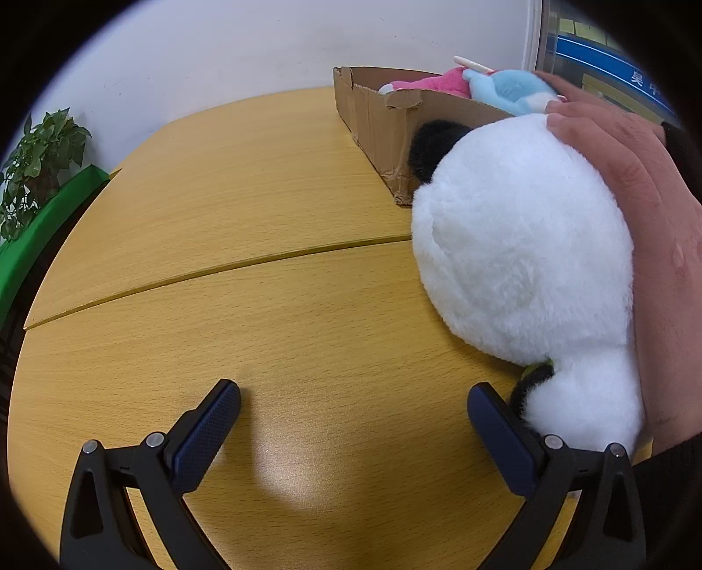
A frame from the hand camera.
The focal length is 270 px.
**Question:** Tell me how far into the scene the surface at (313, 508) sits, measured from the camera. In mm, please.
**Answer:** 91

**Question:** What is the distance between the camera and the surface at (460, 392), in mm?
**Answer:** 120

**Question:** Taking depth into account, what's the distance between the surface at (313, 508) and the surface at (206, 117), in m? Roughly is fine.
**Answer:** 0.78

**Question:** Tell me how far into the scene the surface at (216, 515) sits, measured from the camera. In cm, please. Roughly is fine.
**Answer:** 8

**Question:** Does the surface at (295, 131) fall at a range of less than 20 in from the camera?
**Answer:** yes

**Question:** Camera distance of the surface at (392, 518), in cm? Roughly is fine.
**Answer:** 9

